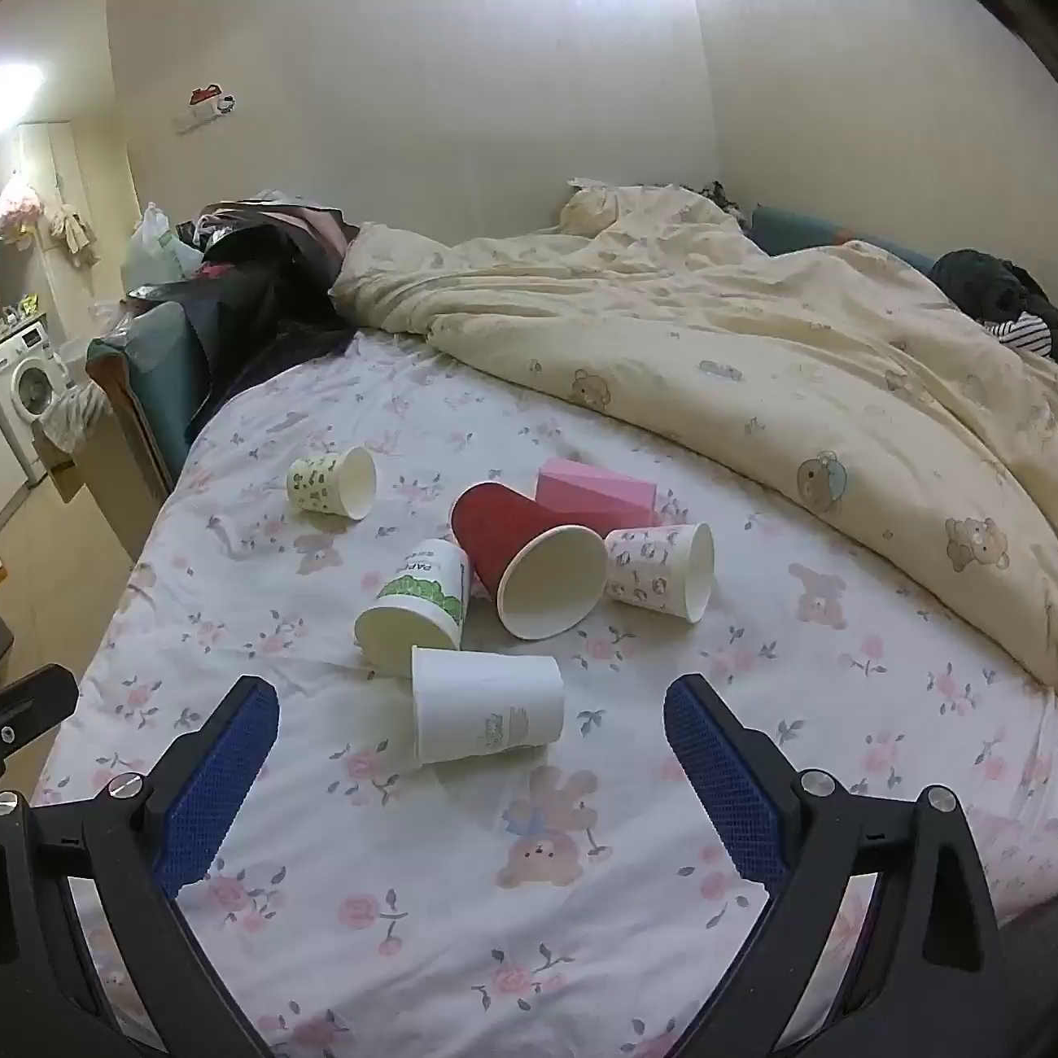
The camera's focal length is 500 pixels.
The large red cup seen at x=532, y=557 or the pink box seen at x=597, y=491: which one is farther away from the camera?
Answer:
pink box
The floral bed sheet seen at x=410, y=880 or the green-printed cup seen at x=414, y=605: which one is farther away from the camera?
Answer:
green-printed cup
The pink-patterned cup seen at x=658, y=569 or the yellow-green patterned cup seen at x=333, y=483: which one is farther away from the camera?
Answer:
yellow-green patterned cup
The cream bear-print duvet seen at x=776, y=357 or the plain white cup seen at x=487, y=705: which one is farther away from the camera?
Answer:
cream bear-print duvet
